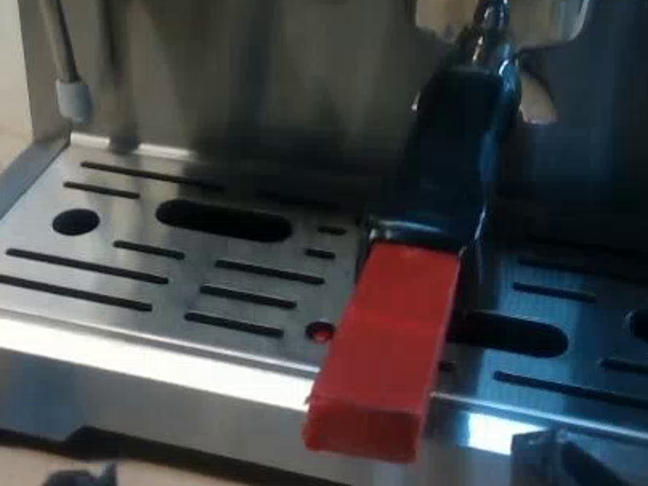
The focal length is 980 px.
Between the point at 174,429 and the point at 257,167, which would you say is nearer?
the point at 174,429

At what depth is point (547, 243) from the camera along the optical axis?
15.04 inches

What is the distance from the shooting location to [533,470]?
0.11 m

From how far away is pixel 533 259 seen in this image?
374mm

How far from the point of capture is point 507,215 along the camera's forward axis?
395 mm

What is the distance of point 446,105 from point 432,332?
0.08 metres

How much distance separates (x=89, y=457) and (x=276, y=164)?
0.473 ft

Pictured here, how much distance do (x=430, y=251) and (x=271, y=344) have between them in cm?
13.3

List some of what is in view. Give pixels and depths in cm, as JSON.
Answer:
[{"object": "drip tray", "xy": [135, 276], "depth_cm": 36.6}, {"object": "steam wand", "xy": [55, 28], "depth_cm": 39.1}]

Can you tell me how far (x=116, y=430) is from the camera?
0.34 m

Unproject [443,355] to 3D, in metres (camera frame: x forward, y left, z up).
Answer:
(0.332, -0.041, -0.038)

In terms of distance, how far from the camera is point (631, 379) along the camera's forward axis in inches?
12.75

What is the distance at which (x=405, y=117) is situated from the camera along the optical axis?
1.284 feet

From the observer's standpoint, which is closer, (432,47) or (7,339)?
(7,339)

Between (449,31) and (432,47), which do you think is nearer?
(449,31)

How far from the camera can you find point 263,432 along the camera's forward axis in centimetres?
32.6

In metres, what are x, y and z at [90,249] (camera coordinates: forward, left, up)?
(0.375, 0.090, -0.002)

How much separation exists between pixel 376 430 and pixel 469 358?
5.91 inches
